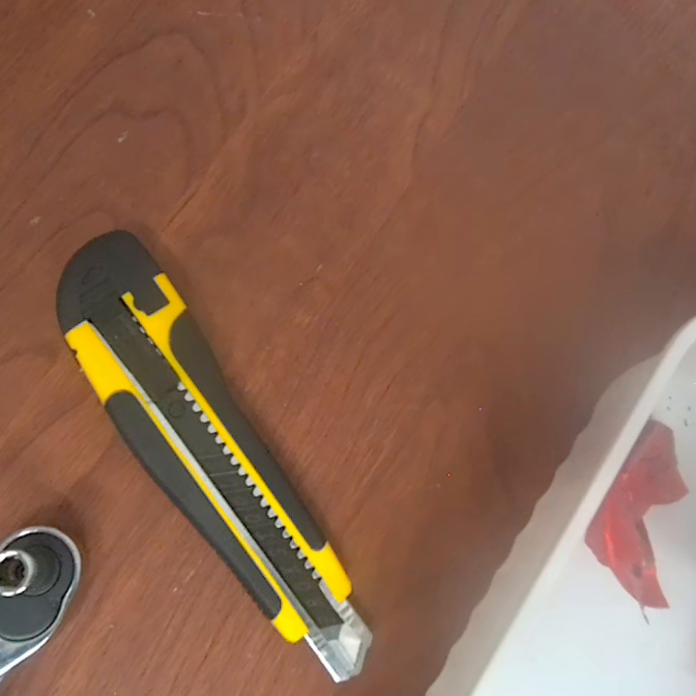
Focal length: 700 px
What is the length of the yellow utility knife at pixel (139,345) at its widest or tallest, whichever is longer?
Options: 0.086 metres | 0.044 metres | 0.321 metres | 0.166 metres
0.166 metres
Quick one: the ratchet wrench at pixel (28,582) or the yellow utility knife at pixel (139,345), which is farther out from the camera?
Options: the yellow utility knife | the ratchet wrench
the yellow utility knife
